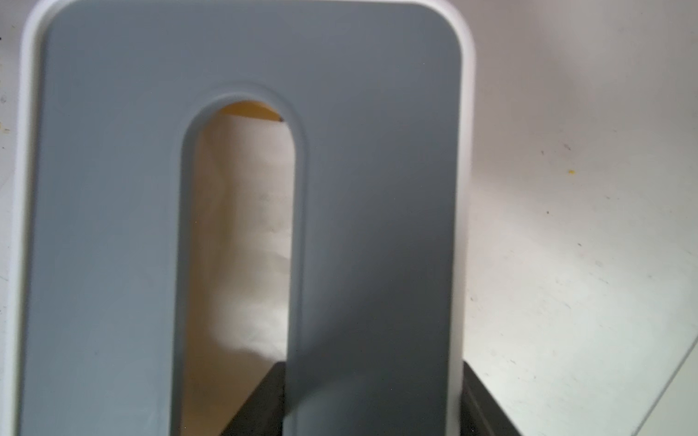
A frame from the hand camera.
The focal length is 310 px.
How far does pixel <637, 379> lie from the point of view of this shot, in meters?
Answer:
Around 0.174 meters.
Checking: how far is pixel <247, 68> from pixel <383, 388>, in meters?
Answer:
It comes to 0.081 meters.
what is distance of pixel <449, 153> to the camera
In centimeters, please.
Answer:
Somewhere near 7.5 centimeters.
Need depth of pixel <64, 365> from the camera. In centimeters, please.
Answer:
Around 8.6 centimeters.
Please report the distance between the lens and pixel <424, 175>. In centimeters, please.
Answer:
Maybe 7.5 centimeters.
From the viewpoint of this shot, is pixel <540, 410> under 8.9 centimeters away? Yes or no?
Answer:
No.
